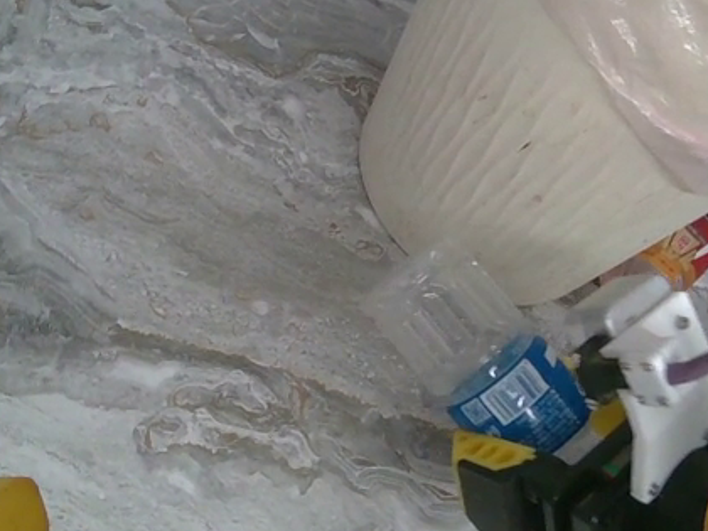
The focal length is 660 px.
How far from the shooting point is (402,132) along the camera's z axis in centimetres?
42.6

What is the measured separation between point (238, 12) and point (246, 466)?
0.358m

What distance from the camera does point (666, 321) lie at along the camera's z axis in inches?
9.77

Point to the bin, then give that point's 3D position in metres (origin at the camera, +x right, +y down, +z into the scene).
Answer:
(525, 145), at (0.090, -0.063, 0.347)

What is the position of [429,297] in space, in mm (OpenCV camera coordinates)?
(46, 20, 405)

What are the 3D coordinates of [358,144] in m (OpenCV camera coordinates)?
(0.003, -0.093, 0.510)

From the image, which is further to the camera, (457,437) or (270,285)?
(270,285)

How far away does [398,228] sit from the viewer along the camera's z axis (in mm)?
469

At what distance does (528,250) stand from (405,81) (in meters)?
0.130

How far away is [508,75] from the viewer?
0.327 m

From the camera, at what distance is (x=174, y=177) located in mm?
444

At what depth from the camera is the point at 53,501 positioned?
333mm

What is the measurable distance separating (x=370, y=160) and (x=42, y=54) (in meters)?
0.237

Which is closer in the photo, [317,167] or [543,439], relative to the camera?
[543,439]

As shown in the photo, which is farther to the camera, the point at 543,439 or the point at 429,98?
the point at 429,98

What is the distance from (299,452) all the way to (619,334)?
8.25 inches

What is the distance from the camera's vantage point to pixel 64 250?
0.395 m

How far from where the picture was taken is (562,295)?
510 millimetres
